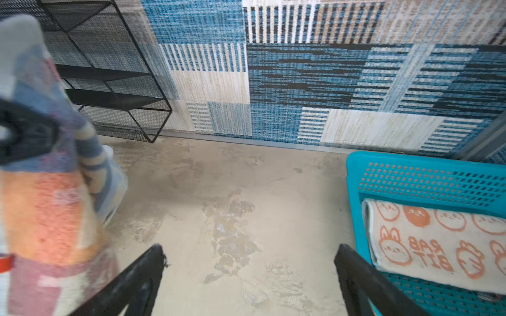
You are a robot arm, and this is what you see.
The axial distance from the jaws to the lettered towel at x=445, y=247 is 14.6 centimetres.
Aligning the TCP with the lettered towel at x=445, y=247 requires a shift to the right.
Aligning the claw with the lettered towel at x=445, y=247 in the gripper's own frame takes 34.6 centimetres right and 18.8 centimetres down.
